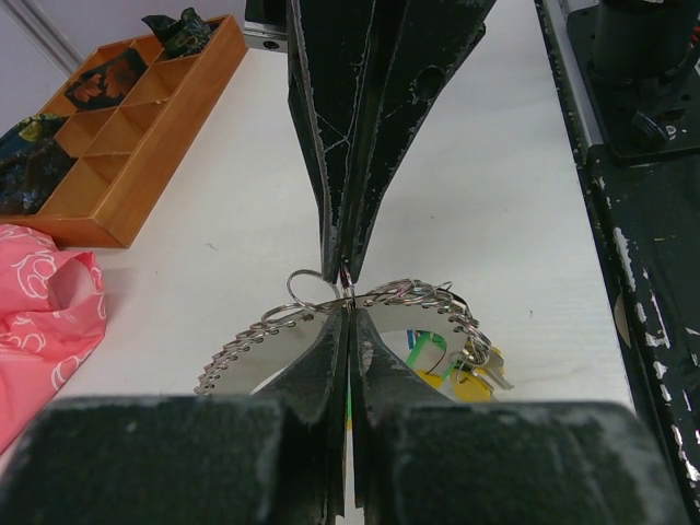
Estimate how far from the lens the point at (386, 216) is.
[A] 34.3 cm
[B] 17.0 cm
[A]

Please tell me the depth of the point at (26, 188) as seen from the camera.
[A] 12.4 cm
[B] 77.3 cm
[C] 22.9 cm
[D] 42.0 cm
[D]

Where along the depth axis is the point at (246, 88), counting from the camera?
[A] 36.0 cm
[B] 24.2 cm
[C] 53.5 cm
[C]

Check which of the point at (516, 272) and the point at (380, 183) is farther from the camera.
[A] the point at (380, 183)
[B] the point at (516, 272)
[B]

